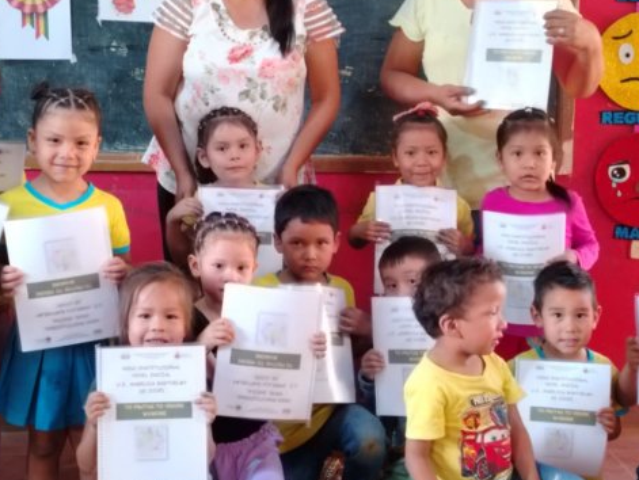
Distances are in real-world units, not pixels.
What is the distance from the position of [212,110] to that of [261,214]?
38 cm

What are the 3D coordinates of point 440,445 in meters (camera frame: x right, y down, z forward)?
(0.28, 0.47, 2.54)

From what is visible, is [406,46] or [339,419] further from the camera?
[406,46]

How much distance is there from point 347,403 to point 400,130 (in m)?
0.81

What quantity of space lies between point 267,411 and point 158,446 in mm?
316

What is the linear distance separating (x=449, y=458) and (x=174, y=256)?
1.03m

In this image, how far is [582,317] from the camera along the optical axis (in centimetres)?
279

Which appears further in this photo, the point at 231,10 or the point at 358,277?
the point at 358,277

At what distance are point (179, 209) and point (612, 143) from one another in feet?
5.82

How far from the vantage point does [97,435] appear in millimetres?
2483

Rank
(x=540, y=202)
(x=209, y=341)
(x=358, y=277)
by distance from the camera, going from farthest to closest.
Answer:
(x=358, y=277)
(x=540, y=202)
(x=209, y=341)

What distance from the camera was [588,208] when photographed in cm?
402

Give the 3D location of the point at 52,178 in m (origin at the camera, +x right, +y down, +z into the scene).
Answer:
(-0.68, -0.16, 2.80)

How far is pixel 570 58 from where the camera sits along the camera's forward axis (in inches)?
131

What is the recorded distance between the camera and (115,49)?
377 centimetres

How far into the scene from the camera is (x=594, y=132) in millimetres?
3984

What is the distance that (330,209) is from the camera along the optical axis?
291 cm

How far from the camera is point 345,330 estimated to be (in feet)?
9.53

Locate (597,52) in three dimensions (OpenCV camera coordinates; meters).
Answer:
(0.82, -0.56, 3.26)

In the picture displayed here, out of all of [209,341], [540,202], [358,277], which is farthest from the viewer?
[358,277]

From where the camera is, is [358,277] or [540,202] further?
[358,277]

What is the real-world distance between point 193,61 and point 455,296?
1.15 meters

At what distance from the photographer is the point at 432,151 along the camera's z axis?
10.3ft
